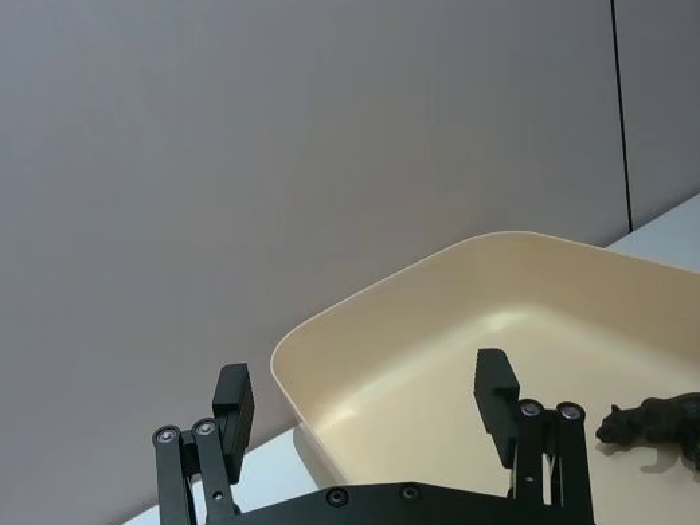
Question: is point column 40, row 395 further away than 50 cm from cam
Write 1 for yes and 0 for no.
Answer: 0

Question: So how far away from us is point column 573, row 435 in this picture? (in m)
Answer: Maybe 0.149 m.

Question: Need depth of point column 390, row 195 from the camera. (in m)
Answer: That's 0.420 m.

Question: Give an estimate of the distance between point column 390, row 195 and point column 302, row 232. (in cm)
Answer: 7.8 cm or so.

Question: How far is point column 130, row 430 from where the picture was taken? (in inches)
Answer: 14.5 in.

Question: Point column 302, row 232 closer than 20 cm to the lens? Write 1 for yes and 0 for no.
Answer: 0

